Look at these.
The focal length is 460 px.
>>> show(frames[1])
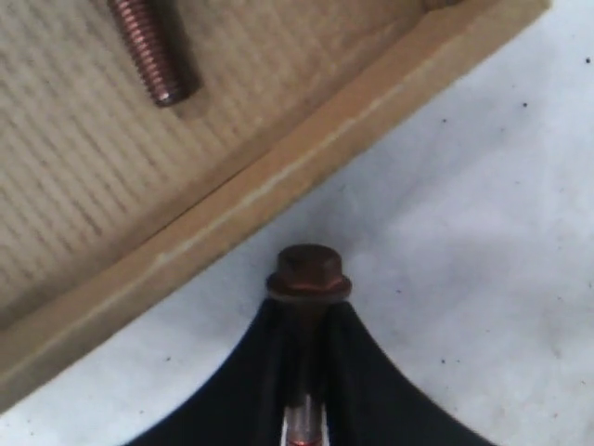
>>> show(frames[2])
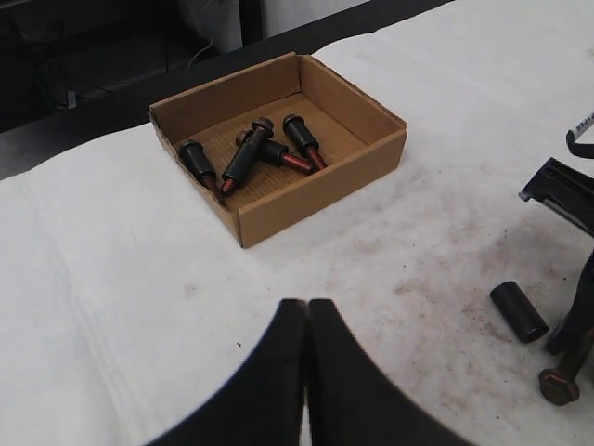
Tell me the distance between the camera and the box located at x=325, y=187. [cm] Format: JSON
{"answer_cm": 33.5}
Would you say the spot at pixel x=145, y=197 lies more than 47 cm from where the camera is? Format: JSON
{"answer": false}
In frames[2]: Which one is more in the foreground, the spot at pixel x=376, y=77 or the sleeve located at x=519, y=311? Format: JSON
{"answer": "sleeve located at x=519, y=311"}
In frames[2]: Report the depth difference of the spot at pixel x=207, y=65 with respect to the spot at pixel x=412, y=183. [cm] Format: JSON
{"answer_cm": 13.8}
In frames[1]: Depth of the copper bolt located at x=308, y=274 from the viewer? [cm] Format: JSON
{"answer_cm": 10.6}
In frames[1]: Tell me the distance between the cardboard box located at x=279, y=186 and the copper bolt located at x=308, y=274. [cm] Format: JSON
{"answer_cm": 3.6}
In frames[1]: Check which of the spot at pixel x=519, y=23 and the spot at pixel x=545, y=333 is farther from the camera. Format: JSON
{"answer": "spot at pixel x=545, y=333"}
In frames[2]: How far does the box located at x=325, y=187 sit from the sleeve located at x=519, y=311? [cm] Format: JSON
{"answer_cm": 14.8}
